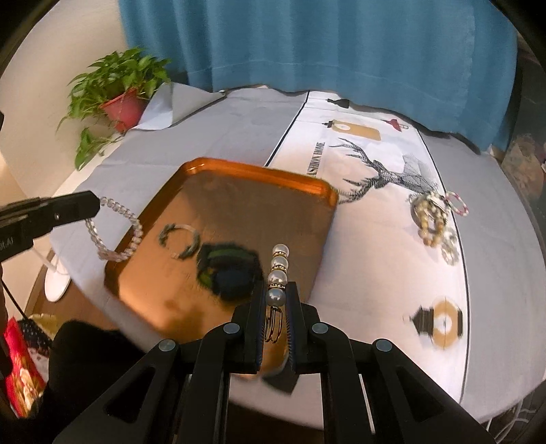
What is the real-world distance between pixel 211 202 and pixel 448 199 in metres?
0.392

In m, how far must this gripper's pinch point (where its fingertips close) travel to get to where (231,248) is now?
0.056

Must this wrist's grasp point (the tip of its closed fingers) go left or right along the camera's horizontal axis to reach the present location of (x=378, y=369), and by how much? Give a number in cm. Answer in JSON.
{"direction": "right", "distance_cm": 3.5}

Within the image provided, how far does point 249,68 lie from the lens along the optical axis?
0.510 m

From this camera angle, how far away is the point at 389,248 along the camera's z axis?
0.736ft

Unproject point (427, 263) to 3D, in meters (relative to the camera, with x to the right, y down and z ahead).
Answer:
(0.190, 0.039, 0.206)

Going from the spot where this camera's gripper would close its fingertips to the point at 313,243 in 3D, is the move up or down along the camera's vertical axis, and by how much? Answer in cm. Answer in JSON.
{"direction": "up", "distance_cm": 2.3}

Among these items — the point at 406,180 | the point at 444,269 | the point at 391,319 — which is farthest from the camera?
the point at 406,180

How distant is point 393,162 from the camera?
32.5cm

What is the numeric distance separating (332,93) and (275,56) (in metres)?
0.202

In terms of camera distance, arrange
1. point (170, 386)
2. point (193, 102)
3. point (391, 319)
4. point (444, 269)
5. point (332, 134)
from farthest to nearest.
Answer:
point (193, 102) → point (332, 134) → point (444, 269) → point (391, 319) → point (170, 386)

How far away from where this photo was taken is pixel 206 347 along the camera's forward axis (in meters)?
0.067

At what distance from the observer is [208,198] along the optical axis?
0.955 ft

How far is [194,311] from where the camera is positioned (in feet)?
0.642

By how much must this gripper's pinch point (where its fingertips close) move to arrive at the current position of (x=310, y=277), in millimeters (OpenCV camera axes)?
(37, 11, 82)

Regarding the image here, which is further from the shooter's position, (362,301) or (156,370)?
(362,301)

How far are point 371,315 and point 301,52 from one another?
1.986ft

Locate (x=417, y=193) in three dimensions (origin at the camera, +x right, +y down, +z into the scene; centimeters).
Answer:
(23.0, -6.0, 27.6)

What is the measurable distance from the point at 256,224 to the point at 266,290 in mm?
149

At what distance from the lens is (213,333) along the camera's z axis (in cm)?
7.5

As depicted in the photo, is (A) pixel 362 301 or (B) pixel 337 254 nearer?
(A) pixel 362 301

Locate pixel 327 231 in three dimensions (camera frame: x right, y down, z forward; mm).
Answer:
(63, 1, 244)

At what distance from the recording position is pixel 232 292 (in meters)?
0.192

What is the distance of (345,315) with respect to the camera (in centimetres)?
18.4

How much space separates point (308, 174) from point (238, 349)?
279mm

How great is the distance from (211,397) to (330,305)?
0.545ft

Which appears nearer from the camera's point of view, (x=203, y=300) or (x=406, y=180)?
(x=203, y=300)
